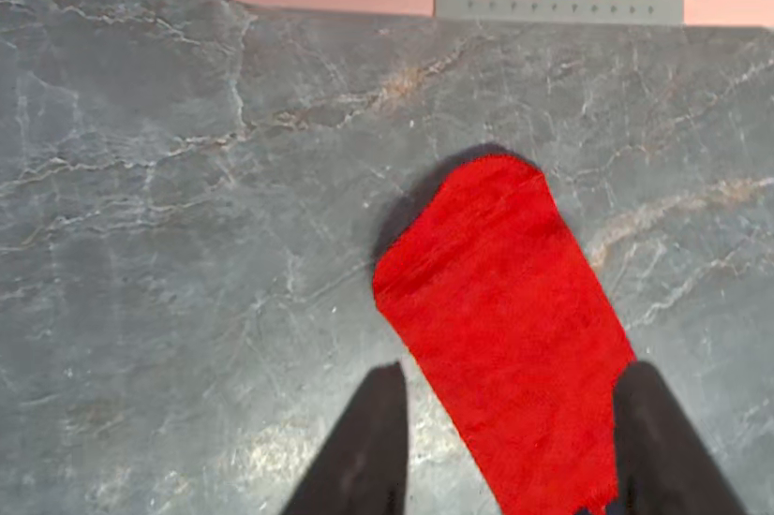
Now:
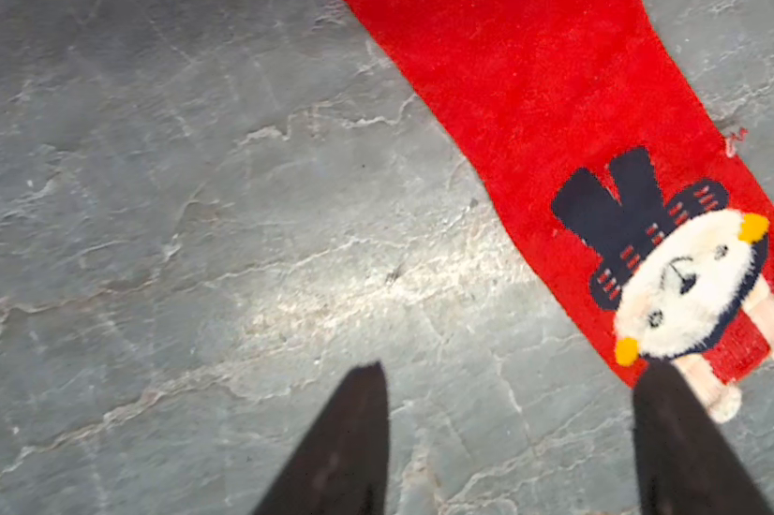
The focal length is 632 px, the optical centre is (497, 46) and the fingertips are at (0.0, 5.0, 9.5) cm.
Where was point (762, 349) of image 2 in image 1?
out of view
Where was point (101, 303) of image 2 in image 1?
out of view
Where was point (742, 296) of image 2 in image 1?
out of view
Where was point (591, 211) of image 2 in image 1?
out of view
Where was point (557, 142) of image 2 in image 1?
[566, 486]
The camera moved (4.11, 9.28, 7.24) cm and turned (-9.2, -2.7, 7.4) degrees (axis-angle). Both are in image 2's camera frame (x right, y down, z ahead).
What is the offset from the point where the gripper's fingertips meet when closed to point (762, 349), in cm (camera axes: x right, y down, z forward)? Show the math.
Same point in image 1: out of view, so can't triangulate
Depth by eye ≈ 23.6 cm
Right of the camera ≈ 9.9 cm
Down from the camera ≈ 10.6 cm
From the fingertips = (right, down, depth) − fingertips = (9.9, 10.6, 23.6) − (0.0, 5.0, 9.5) = (9.9, 5.6, 14.1) cm
If I closed now, would that point be between the fingertips? no
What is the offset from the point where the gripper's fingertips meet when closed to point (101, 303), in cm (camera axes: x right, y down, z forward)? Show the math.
Same point in image 1: out of view, so can't triangulate
Depth by eye ≈ 19.1 cm
Right of the camera ≈ -12.0 cm
Down from the camera ≈ 7.3 cm
From the fingertips = (right, down, depth) − fingertips = (-12.0, 7.3, 19.1) − (0.0, 5.0, 9.5) = (-12.0, 2.3, 9.6) cm
If I closed now, would that point be between the fingertips? no
